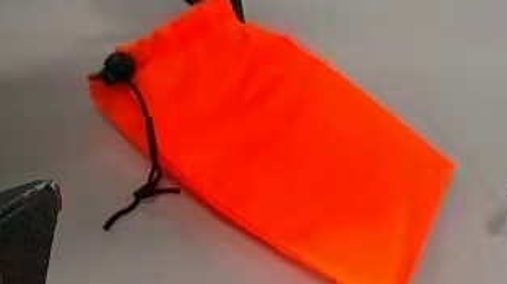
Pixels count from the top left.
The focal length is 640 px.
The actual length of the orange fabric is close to 18.7 centimeters.
